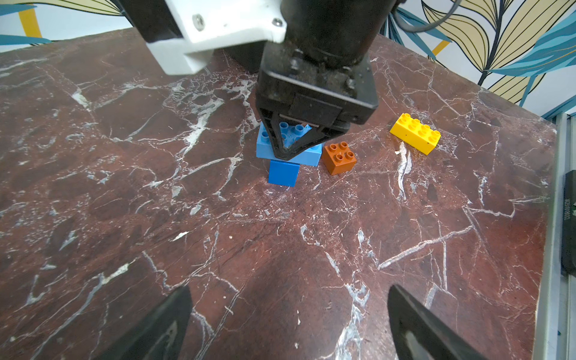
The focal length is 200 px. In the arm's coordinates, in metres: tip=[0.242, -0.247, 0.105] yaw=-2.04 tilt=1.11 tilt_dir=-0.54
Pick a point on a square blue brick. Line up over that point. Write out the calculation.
Square blue brick: pixel (283, 175)
Going straight down, the gripper lands at: (270, 312)
Error right in the picture: about 0.006 m
Error up in the picture: about 0.122 m
Picture right, in the arm's axes = (cos(yaw), sin(yaw)) = (cos(-2.04), sin(-2.04)) = (-0.452, -0.892)
Picture up, in the arm's axes = (-sin(yaw), cos(yaw)) = (0.892, -0.452)
Move = error right * picture right + error up * picture up = 0.006 * (-0.452, -0.892) + 0.122 * (0.892, -0.452) = (0.106, -0.060) m
New position = tip + move = (0.242, -0.247) + (0.106, -0.060) = (0.348, -0.307) m
Length of the move = sqrt(0.106^2 + (-0.060)^2) = 0.122 m
Lined up already (within 0.02 m)? 0.122 >= 0.02, so no
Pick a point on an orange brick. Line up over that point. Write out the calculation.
Orange brick: pixel (339, 159)
Going straight down, the gripper lands at: (270, 312)
Error right in the picture: about 0.074 m
Error up in the picture: about 0.148 m
Picture right, in the arm's axes = (cos(yaw), sin(yaw)) = (cos(-2.04), sin(-2.04)) = (-0.452, -0.892)
Picture up, in the arm's axes = (-sin(yaw), cos(yaw)) = (0.892, -0.452)
Move = error right * picture right + error up * picture up = 0.074 * (-0.452, -0.892) + 0.148 * (0.892, -0.452) = (0.099, -0.133) m
New position = tip + move = (0.242, -0.247) + (0.099, -0.133) = (0.341, -0.380) m
Length of the move = sqrt(0.099^2 + (-0.133)^2) = 0.166 m
Lined up already (within 0.02 m)? 0.166 >= 0.02, so no
